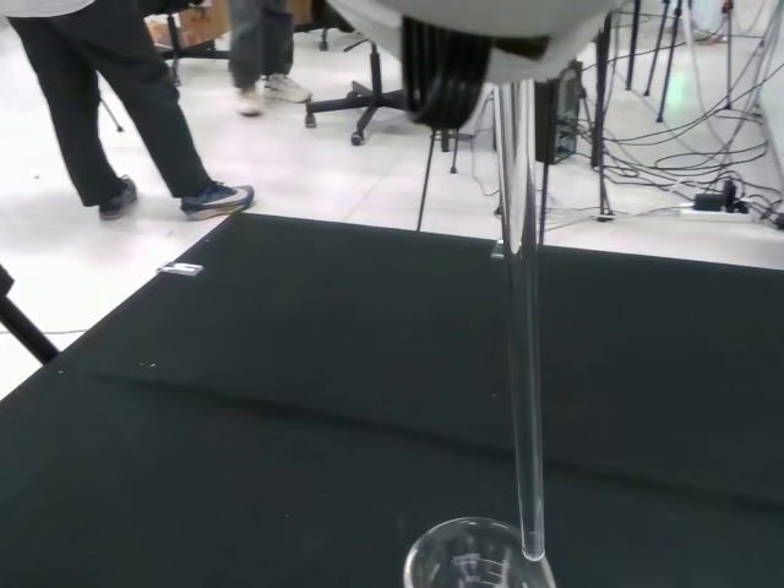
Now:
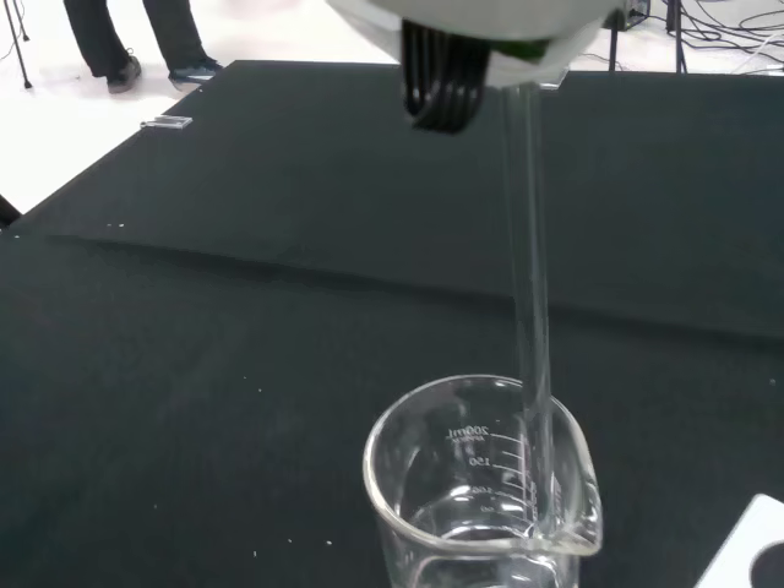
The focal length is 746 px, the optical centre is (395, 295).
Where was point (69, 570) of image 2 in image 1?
out of view
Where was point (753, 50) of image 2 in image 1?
[668, 188]
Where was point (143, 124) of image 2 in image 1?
[159, 269]
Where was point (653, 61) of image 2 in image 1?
[579, 193]
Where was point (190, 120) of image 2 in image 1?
[201, 268]
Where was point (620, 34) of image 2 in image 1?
[550, 167]
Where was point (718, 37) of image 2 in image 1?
[636, 174]
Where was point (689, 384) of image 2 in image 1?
[616, 515]
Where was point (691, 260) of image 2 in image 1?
[616, 413]
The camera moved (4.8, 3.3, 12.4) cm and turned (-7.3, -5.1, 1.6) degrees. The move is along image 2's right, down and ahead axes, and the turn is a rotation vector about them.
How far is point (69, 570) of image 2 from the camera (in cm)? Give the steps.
Match in image 1: out of view, so can't triangulate
Depth ≈ 32.6 cm
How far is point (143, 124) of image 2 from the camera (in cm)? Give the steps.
Match in image 1: (159, 269)
Lens distortion: small
With the camera's turn undone = (159, 269) rotated by (7.3, 5.1, -1.6) degrees = (226, 180)
Shift in x = 226 - 143 = 83 px
Pixels from centre = 226 - 395 = -169 px
Depth = (focal length × move right - pixels from centre × move ahead) / shift = (746 × 4.8 - (-169) × 12.4) / 83 = (3580.8 - (-2095.6)) / 83 = 5676.4 / 83 = 68.4 cm
